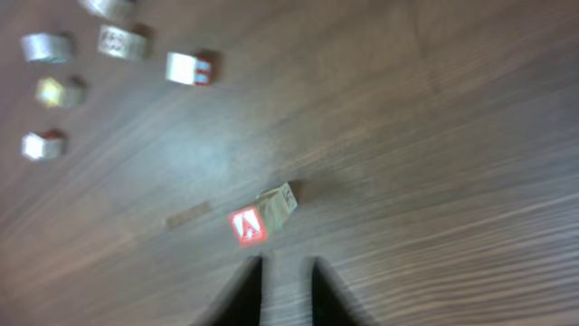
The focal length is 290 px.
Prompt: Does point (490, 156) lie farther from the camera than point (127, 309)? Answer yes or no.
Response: No

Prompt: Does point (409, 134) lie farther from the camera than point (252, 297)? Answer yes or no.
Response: Yes

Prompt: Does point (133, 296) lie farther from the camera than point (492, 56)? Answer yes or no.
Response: Yes

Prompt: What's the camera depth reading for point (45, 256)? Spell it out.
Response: Five hundred fifteen millimetres

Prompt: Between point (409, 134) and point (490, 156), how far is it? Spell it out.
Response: Seventy-four millimetres

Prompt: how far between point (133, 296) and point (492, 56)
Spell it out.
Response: Five hundred sixty millimetres

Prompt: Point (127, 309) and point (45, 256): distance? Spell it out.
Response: One hundred eighty-nine millimetres

